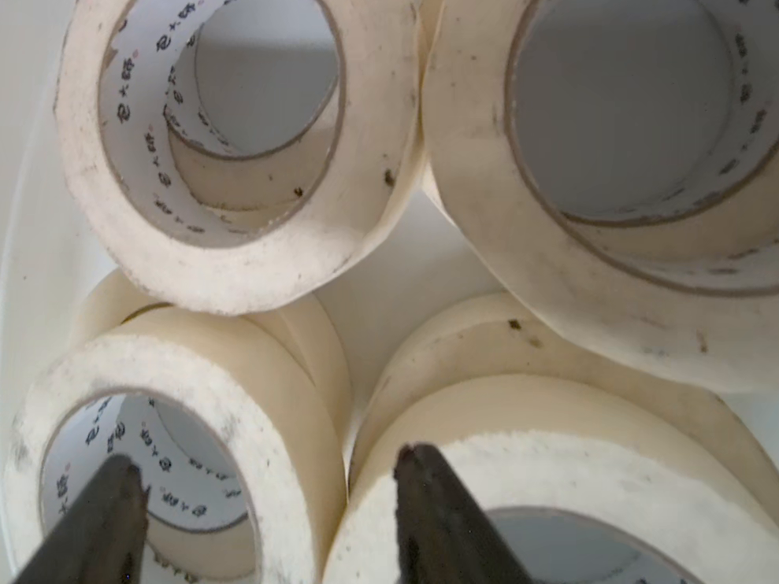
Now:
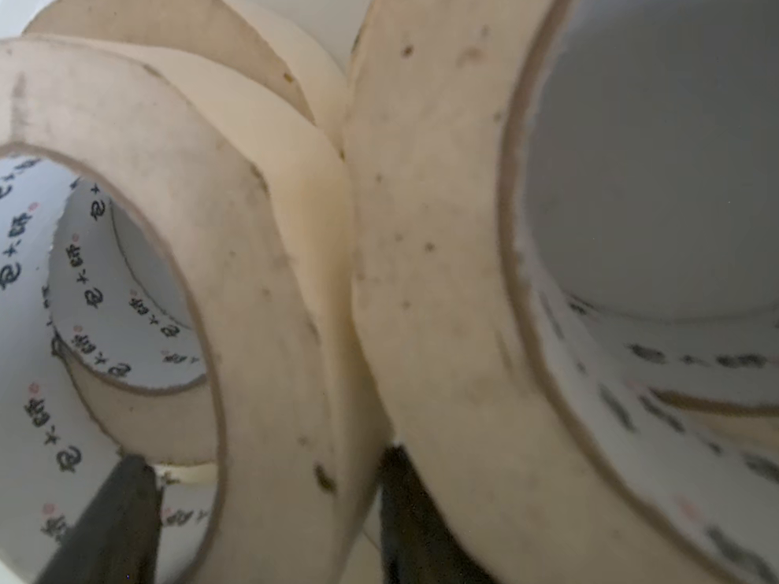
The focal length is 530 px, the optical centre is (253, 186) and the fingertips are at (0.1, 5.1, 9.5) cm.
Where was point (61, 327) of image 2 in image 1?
[169, 101]
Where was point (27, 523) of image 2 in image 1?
[144, 196]
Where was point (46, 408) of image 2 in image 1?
[155, 143]
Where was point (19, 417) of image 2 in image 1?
[141, 139]
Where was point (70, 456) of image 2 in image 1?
[165, 178]
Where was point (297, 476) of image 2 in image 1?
[375, 174]
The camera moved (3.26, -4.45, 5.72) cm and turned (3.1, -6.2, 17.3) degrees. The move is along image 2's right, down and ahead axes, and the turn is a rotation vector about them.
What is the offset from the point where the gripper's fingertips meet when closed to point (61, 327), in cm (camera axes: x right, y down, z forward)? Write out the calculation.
In image 1: (169, 101)
Lens distortion: small, but non-square pixels can throw off triangulation
Estimated depth ≈ 12.5 cm
Right of the camera ≈ -4.5 cm
Down from the camera ≈ 3.1 cm
Offset = (right, down, depth) − fingertips = (-4.5, 3.1, 12.5) − (0.1, 5.1, 9.5) = (-4.6, -2.0, 3.0) cm
Between the fingers? no
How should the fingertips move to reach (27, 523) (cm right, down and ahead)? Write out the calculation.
In image 1: (144, 196)
Lens distortion: small
Corrected for the turn = (144, 196) rotated by (-3.1, 6.2, -17.3) degrees = (214, 247)
Disparity in y = 247 − 523 = -276 px
Pixels from centre = 247 − 186 = 61 px
Depth = (focal length × move down − pixels from centre × move ahead) / disparity = (530 × (-4.45) − 61 × 5.72) / (-276) = (-2358.5 − 348.92) / (-276) = -2707.42 / (-276) = 9.8 cm
Right of the camera ≈ -4.2 cm
Down from the camera ≈ 5.8 cm
Offset = (right, down, depth) − fingertips = (-4.2, 5.8, 9.8) − (0.1, 5.1, 9.5) = (-4.3, 0.7, 0.3) cm
Between the fingers? maybe
